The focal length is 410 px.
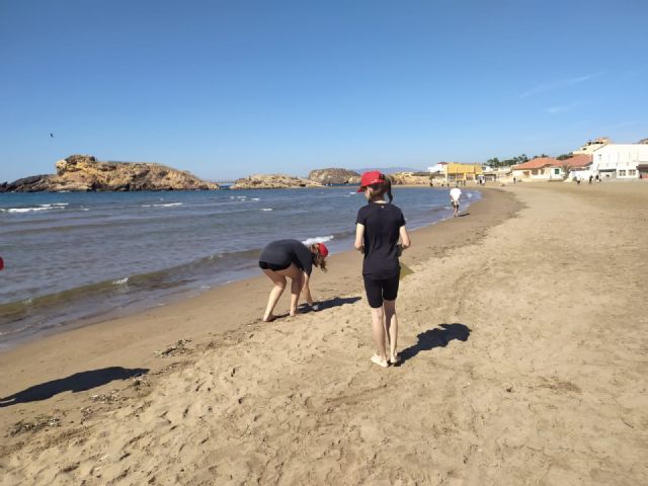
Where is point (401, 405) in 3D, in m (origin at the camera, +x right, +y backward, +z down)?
(0.63, -3.31, 1.33)

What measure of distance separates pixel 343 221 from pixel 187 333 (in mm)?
18979

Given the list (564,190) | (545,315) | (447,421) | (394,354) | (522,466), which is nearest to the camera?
(522,466)

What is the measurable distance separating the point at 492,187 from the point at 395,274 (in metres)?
64.2

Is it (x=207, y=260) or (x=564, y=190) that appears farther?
(x=564, y=190)

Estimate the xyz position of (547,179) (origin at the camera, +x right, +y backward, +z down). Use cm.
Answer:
(4008, -7294, -1136)

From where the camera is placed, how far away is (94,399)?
3781 millimetres

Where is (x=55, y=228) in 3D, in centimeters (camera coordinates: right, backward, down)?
(-1402, -2119, -77)

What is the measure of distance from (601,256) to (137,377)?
9.13 metres

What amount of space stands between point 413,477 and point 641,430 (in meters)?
1.69

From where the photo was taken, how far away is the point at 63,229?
2070cm

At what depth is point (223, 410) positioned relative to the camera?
11.0 feet

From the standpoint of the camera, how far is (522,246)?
1063cm

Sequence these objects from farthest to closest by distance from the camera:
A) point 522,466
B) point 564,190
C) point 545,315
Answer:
point 564,190 → point 545,315 → point 522,466

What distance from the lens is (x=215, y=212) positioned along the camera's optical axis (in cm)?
3391

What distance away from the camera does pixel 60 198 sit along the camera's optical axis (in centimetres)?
7056

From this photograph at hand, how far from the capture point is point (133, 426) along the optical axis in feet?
10.4

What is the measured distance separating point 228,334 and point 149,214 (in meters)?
29.8

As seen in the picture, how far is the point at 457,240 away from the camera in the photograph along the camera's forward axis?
42.8 feet

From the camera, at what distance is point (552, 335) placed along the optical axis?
181 inches

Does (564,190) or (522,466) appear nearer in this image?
(522,466)

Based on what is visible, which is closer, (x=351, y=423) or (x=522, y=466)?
(x=522, y=466)

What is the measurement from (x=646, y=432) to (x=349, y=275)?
6302mm
